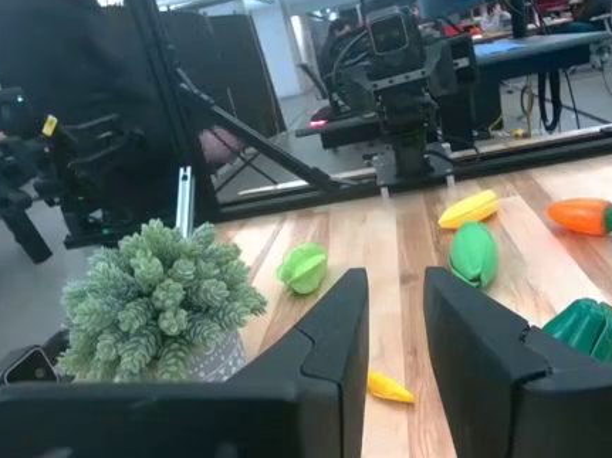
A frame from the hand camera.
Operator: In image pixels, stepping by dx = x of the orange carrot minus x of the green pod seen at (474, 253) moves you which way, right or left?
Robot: Right.
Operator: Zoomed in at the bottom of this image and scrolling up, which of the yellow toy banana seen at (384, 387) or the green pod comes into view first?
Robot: The yellow toy banana.
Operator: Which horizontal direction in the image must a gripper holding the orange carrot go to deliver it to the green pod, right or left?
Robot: Left.
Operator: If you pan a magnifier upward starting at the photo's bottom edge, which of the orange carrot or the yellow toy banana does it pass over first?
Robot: The yellow toy banana.
